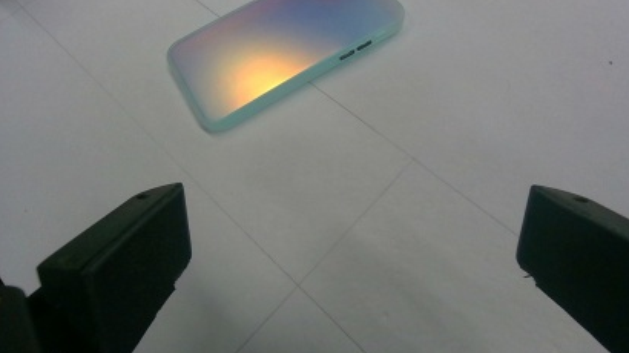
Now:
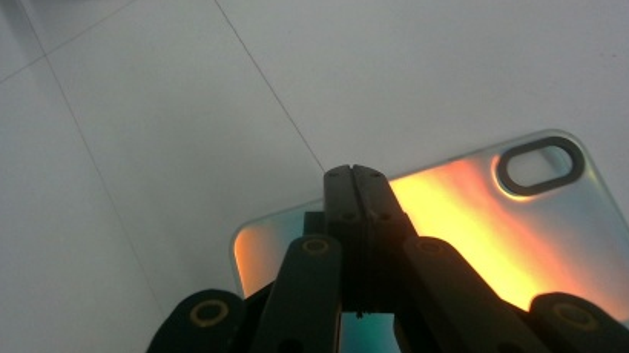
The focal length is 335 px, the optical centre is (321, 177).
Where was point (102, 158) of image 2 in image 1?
[74, 50]
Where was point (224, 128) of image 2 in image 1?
[155, 14]
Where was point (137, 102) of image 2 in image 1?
[94, 16]
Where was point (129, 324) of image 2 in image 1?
[108, 129]
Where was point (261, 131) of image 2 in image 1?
[179, 10]
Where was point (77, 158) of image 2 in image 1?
[56, 55]
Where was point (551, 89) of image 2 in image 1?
out of view
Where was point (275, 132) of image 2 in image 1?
[187, 9]
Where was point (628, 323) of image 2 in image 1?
[402, 38]
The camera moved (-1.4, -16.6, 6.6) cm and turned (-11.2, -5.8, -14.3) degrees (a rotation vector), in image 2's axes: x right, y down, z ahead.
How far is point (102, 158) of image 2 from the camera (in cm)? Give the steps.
In image 1: (74, 50)
Lens distortion: small
Corrected for the turn = (74, 50) rotated by (11.2, 5.8, 14.3) degrees = (146, -78)
Shift in y = -78 - 158 = -236 px
Pixels from centre = -78 - 177 = -255 px
Depth = (focal length * move down - pixels from centre * move ahead) / shift = (335 * (-16.6) - (-255) * 6.6) / (-236) = (-5561 - (-1683)) / (-236) = -3878 / (-236) = 16.4 cm
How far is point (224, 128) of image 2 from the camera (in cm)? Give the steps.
In image 1: (155, 14)
Lens distortion: small
Corrected for the turn = (155, 14) rotated by (11.2, 5.8, 14.3) degrees = (233, -105)
Shift in y = -105 - 128 = -233 px
Pixels from centre = -105 - 177 = -282 px
Depth = (focal length * move down - pixels from centre * move ahead) / shift = (335 * (-16.6) - (-282) * 6.6) / (-233) = (-5561 - (-1861.2)) / (-233) = -3699.8 / (-233) = 15.9 cm
